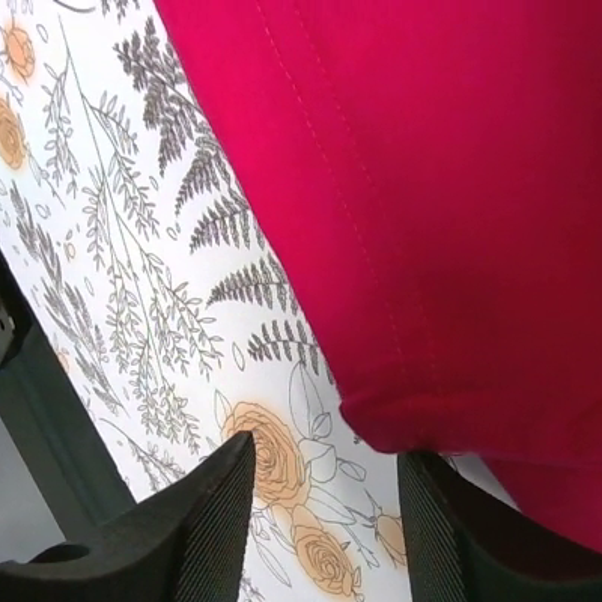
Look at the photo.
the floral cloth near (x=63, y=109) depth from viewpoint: 8.3 inches
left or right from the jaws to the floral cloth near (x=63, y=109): left
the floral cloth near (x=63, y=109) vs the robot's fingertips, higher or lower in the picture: higher
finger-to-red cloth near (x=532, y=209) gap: 3.0 inches
